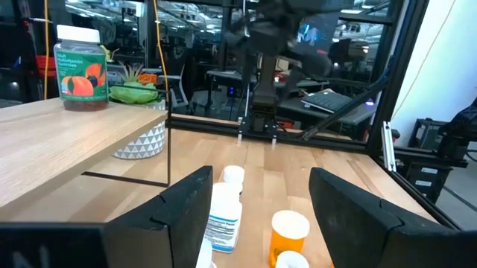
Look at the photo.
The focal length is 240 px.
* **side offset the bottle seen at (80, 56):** left by 9.1 in
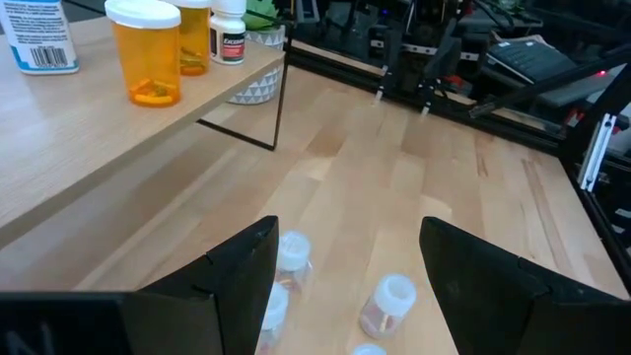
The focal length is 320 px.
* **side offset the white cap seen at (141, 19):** left by 4.8 in
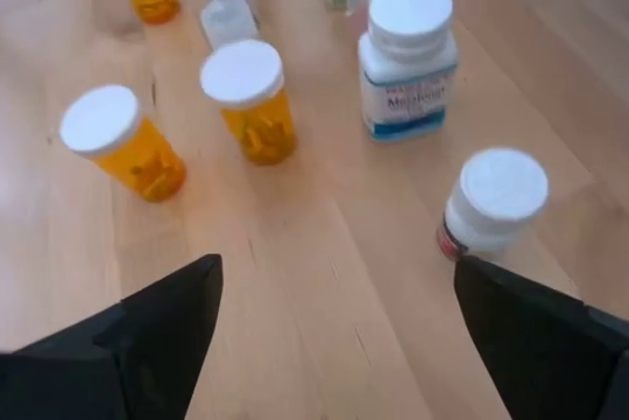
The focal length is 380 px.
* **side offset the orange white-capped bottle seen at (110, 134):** left by 4.5 in
